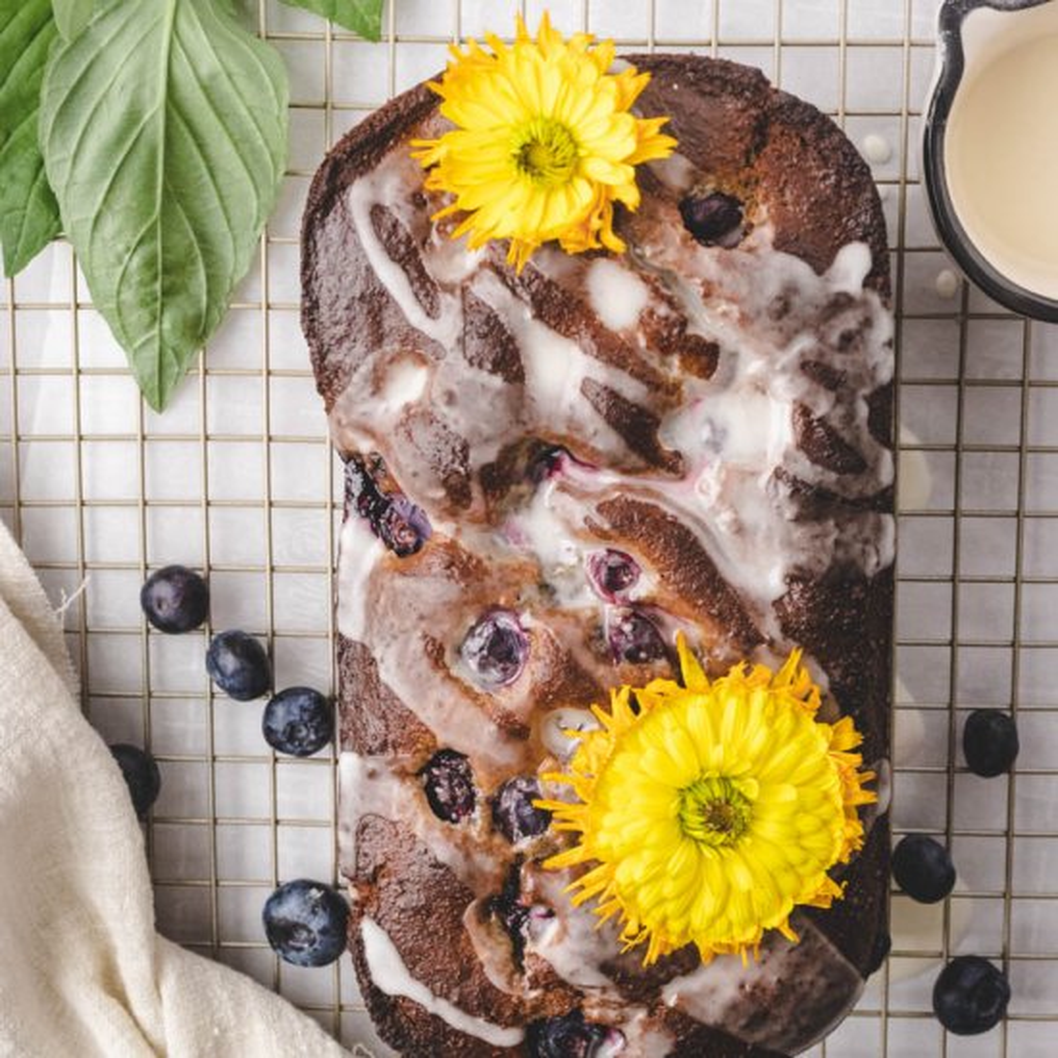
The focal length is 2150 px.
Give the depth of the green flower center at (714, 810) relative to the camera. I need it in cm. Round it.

around 42 centimetres

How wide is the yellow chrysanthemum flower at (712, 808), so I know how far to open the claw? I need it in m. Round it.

around 0.06 metres

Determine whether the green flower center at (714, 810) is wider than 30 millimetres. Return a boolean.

false

